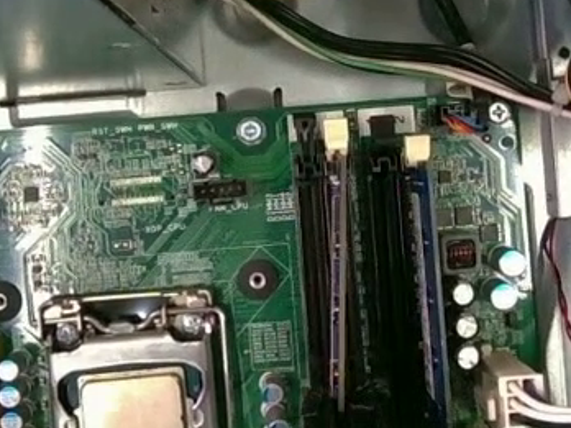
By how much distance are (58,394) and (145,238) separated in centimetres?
5.0

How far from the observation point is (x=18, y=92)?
18.3 cm

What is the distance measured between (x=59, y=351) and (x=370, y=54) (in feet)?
0.40

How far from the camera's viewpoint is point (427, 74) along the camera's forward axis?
0.18 metres

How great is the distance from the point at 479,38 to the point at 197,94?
0.09 metres

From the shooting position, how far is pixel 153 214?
0.625 feet

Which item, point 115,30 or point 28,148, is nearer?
point 115,30

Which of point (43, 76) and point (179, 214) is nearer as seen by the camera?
point (43, 76)

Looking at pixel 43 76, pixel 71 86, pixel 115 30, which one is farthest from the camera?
pixel 71 86

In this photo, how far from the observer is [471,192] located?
190mm

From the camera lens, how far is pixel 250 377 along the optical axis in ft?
0.64

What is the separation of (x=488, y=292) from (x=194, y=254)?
8.5cm

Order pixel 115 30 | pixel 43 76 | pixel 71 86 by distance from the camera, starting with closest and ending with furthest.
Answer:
pixel 115 30
pixel 43 76
pixel 71 86

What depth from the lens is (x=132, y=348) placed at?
0.19 meters

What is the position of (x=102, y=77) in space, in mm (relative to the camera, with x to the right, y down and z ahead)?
(-46, -35, 164)

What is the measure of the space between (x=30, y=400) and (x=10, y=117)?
0.08 m

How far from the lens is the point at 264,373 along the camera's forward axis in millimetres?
194

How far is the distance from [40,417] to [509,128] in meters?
0.16

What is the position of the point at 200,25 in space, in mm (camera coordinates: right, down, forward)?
(-26, -58, 195)

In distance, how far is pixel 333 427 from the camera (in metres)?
0.13

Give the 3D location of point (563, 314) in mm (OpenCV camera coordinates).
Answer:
(84, 30, 198)

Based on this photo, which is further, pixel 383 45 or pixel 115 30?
pixel 383 45

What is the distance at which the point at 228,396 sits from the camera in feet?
0.62
